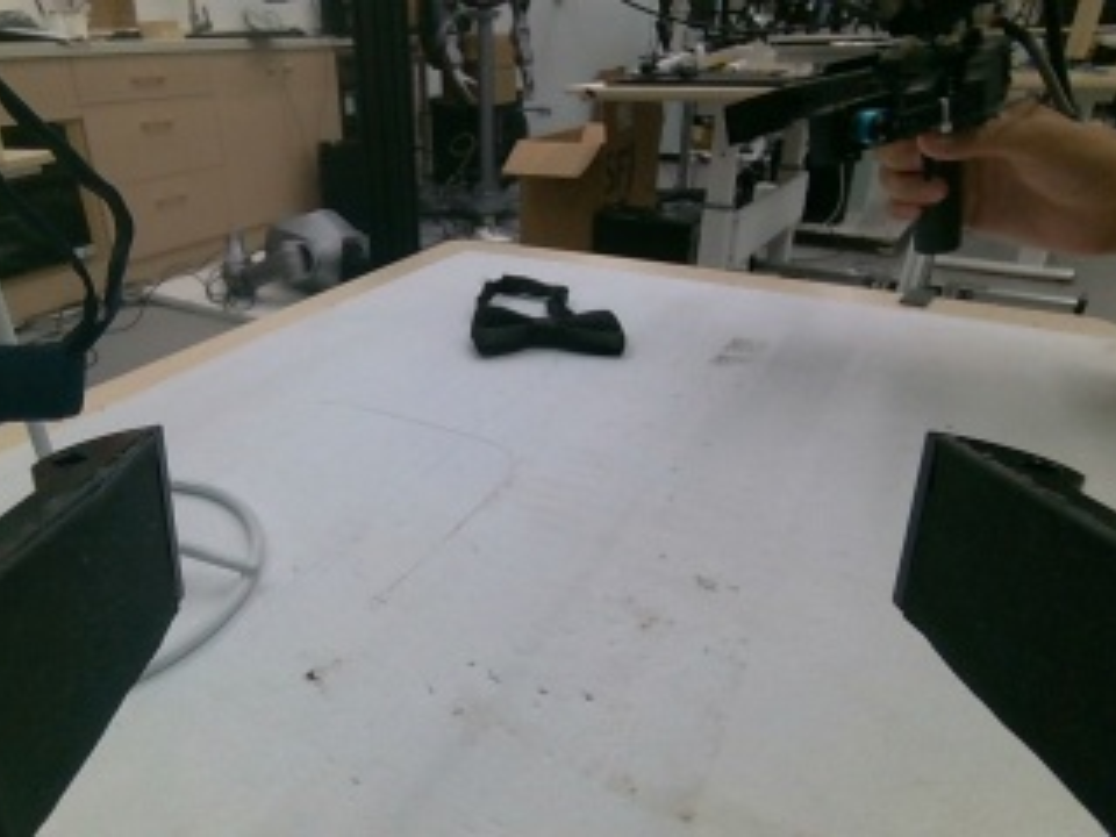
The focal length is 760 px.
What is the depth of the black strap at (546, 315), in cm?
50.3
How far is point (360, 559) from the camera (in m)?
0.30
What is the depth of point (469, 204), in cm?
359.0
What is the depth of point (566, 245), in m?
2.35
